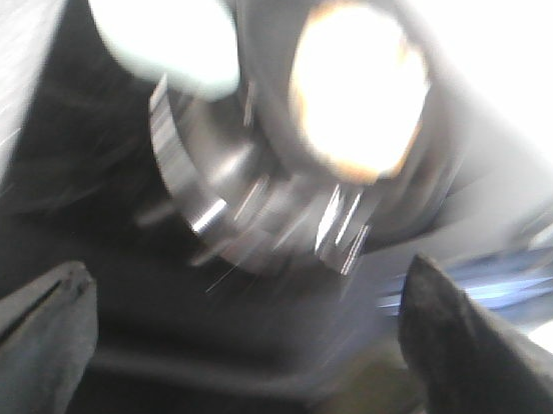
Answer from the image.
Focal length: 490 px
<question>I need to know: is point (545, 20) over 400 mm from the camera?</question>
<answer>yes</answer>
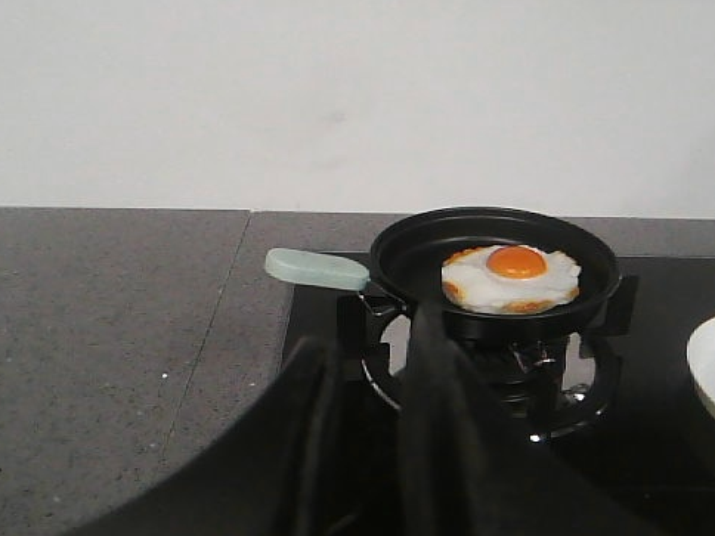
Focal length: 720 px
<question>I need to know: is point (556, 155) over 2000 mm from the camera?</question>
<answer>no</answer>
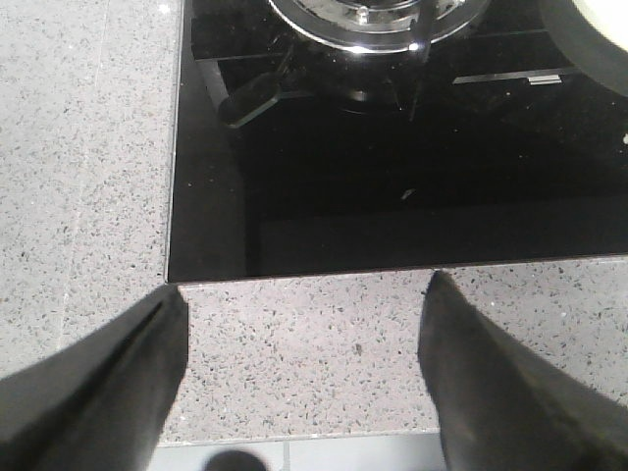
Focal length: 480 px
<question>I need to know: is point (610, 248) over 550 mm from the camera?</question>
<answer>no</answer>
